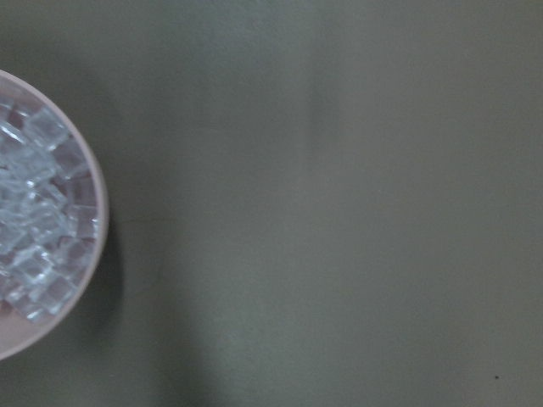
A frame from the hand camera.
Checking: how far is pixel (462, 325) from my camera right now?
Around 39.1 centimeters
Quick one: depth of pixel (151, 88)?
Around 34.9 centimeters
Camera-to-pixel (519, 145) range?
Around 39.0 centimeters
distance camera pixel (355, 320)
Around 37.9 centimeters
Along the viewing direction, how far away is pixel (271, 49)?
Around 36.0 centimeters
the depth at pixel (159, 370)?
Around 36.0 centimeters
How far do you reckon pixel (151, 88) is from pixel (355, 320)?
Around 28.8 centimeters
Estimate the camera's range to pixel (83, 73).
Around 34.2 centimeters
